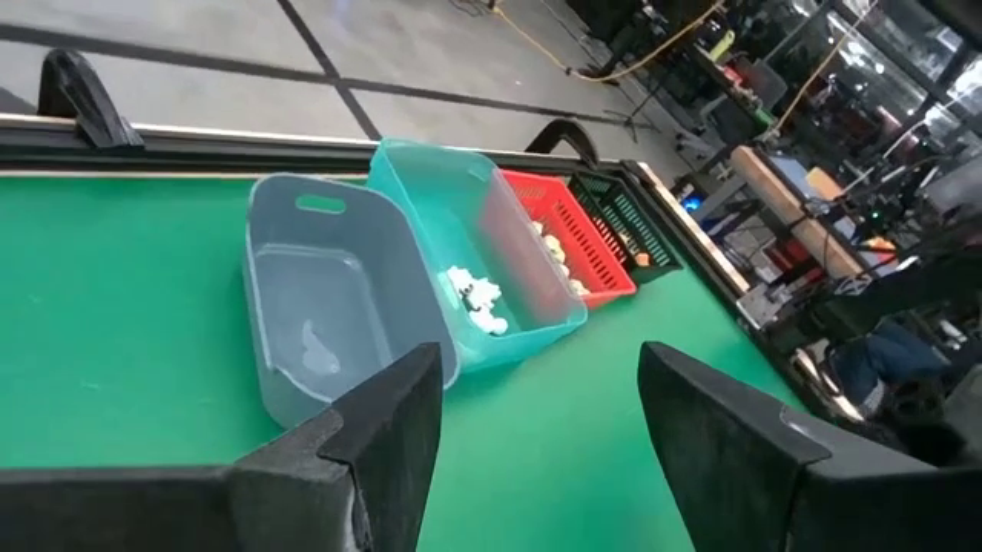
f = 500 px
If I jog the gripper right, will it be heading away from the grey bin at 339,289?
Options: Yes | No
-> Yes
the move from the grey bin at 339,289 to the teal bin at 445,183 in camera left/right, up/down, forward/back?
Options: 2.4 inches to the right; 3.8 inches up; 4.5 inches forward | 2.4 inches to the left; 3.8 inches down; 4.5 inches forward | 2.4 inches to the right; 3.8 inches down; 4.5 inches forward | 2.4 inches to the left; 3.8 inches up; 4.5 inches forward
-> 2.4 inches to the right; 3.8 inches up; 4.5 inches forward
